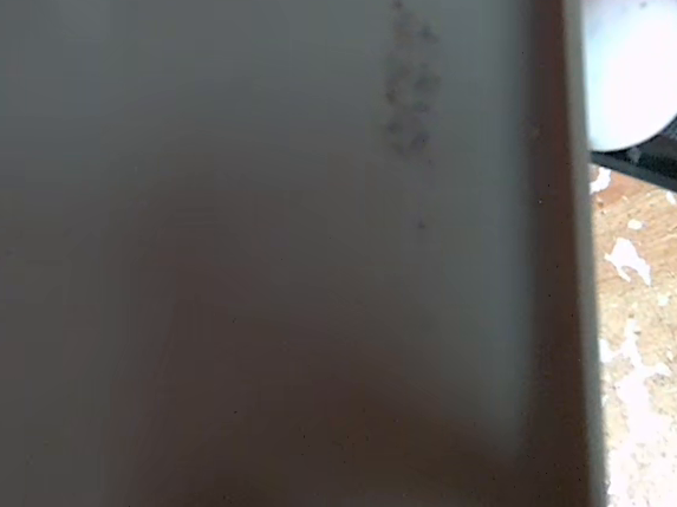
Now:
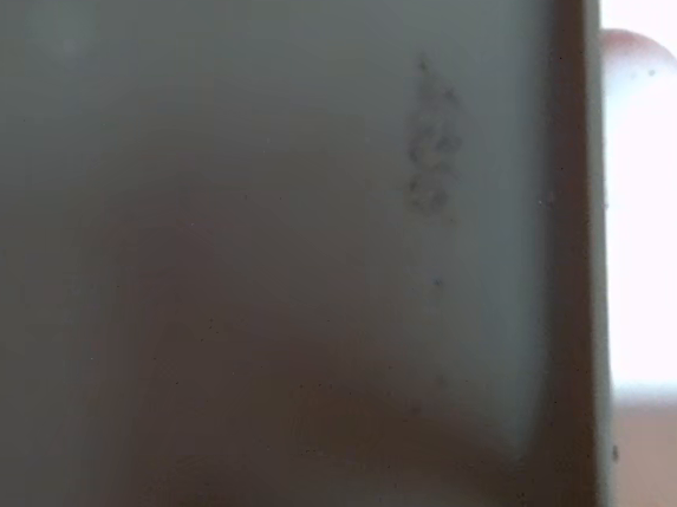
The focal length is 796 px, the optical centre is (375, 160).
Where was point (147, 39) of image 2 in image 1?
out of view
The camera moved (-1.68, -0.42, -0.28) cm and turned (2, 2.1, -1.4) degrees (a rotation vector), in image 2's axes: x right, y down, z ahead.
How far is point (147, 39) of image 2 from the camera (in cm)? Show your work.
In image 1: out of view, so can't triangulate
Depth by eye: about 10.5 cm
